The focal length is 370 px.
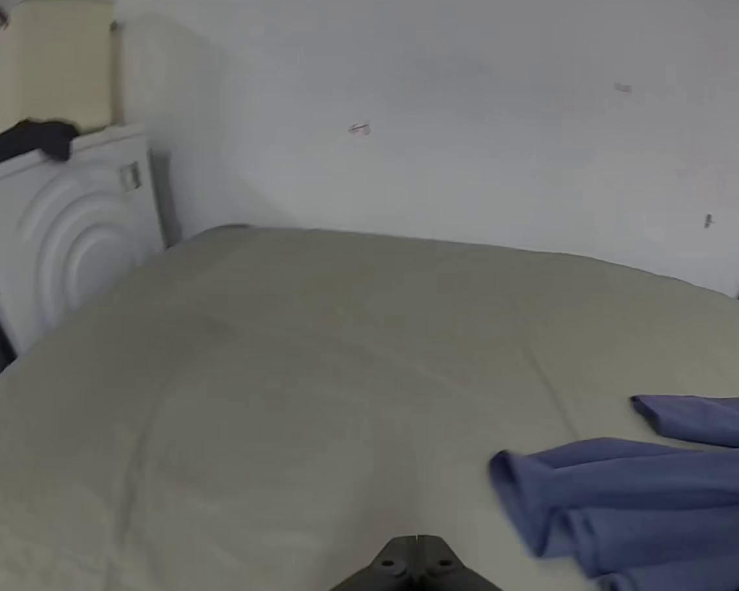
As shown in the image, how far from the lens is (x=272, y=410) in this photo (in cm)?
36.4

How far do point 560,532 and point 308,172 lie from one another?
102.5 cm

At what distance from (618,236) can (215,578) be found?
1061 millimetres

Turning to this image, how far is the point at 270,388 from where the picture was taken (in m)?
0.40

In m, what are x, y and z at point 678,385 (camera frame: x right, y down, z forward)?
(0.468, 0.112, 0.418)

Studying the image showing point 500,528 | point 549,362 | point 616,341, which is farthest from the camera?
point 616,341

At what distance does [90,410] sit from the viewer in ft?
1.16

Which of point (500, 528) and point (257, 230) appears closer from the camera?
point (500, 528)

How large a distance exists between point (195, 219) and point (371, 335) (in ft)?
3.18

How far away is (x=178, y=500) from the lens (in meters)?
0.26

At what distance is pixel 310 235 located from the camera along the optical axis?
1.03m

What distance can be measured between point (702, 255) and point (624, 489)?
3.008 ft

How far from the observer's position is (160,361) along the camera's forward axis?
17.46 inches

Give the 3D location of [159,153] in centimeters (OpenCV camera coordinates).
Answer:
(-61.1, -44.0, 95.2)

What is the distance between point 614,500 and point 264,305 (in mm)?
548

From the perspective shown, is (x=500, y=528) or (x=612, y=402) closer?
(x=500, y=528)

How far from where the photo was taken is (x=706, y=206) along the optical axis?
716 millimetres

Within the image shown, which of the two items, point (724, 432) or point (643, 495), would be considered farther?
point (724, 432)

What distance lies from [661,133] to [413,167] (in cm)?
66.0

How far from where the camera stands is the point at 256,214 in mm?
1128

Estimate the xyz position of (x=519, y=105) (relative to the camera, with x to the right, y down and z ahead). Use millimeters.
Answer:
(346, -490, 809)

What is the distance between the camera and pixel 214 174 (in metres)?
1.12

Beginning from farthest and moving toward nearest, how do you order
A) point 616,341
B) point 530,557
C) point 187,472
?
point 616,341 → point 187,472 → point 530,557
